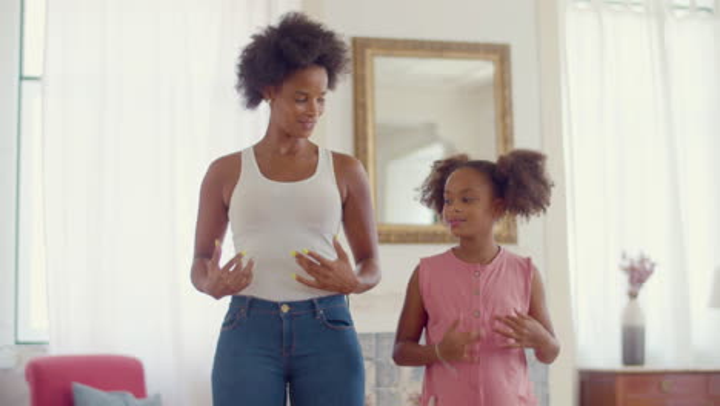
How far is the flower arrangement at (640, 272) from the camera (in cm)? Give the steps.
Edges: (637, 255), (637, 297)
Physical size ≈ 20.9 cm
Size in pixels = 297 - 255 = 42 px
Focal length ≈ 900 px
Distance = focal length * physical size / size in pixels = 900 * 20.9 / 42 = 447.9 cm
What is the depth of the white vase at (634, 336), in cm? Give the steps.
Edges: (633, 297), (633, 366)
Physical size ≈ 33.1 cm
Size in pixels = 366 - 297 = 69 px
Distance = focal length * physical size / size in pixels = 900 * 33.1 / 69 = 431.7 cm
